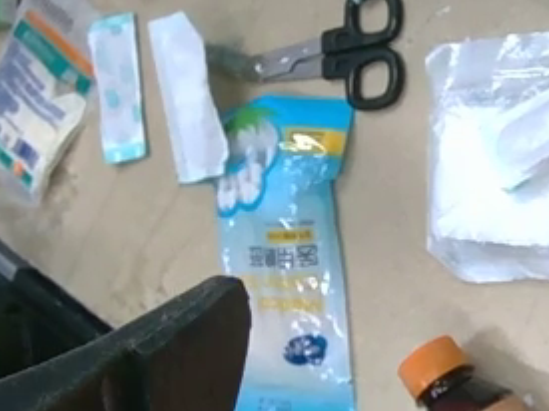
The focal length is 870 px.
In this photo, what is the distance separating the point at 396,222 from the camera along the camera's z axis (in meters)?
0.420

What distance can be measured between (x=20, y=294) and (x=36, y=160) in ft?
0.280

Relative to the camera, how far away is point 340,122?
1.434 feet

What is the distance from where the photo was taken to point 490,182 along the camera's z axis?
14.40 inches

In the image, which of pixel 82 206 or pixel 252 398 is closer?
pixel 252 398

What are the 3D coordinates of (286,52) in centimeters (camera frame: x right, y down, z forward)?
(0.8, -8.0, 46.9)

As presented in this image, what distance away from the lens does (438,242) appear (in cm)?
38.7

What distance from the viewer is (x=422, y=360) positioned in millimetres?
366

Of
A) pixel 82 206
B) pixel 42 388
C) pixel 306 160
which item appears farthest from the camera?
pixel 82 206

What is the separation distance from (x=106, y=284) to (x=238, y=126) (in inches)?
5.76

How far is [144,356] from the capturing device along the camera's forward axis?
116mm

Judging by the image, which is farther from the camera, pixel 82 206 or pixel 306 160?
pixel 82 206

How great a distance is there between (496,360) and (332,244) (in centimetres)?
10.3

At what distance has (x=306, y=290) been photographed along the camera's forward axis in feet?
1.438

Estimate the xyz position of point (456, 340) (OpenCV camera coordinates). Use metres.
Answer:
(0.083, 0.062, 0.394)

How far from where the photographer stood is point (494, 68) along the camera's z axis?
1.257 ft

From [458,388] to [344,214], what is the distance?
117mm

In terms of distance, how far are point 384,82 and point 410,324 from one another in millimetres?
119

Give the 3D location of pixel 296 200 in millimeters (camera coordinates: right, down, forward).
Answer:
(12, -2, 438)

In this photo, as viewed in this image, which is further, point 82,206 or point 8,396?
point 82,206

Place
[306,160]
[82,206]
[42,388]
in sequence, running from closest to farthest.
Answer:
[42,388]
[306,160]
[82,206]

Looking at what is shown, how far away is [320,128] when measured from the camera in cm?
44.0

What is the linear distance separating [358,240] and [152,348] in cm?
32.2
